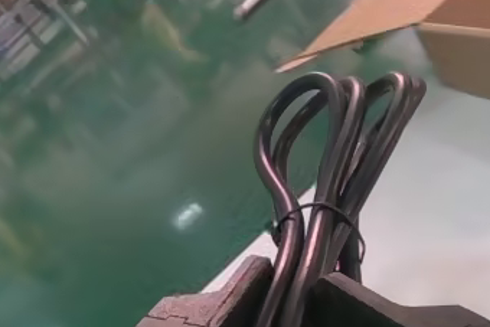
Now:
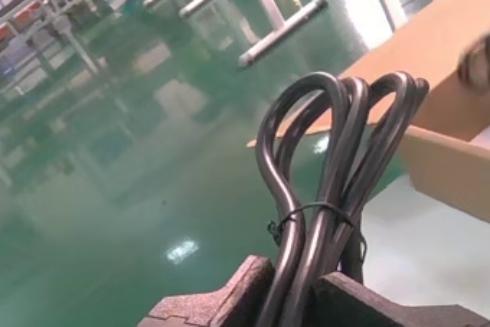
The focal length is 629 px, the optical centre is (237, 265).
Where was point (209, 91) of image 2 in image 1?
[204, 51]
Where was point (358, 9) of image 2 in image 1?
out of view
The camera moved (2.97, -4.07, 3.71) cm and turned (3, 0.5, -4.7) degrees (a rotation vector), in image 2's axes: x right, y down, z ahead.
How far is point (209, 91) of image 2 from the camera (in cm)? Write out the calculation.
Same point in image 1: (204, 51)
Lens distortion: small
Without the rotation = (204, 51) rotated by (-3, -0.5, 4.7) degrees = (215, 85)
Shift in x = 215 - 209 = 6 px, too small to triangulate
Depth ~ 308.0 cm
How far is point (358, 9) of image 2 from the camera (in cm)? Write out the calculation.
Same point in image 1: out of view, so can't triangulate
Depth ~ 278.9 cm
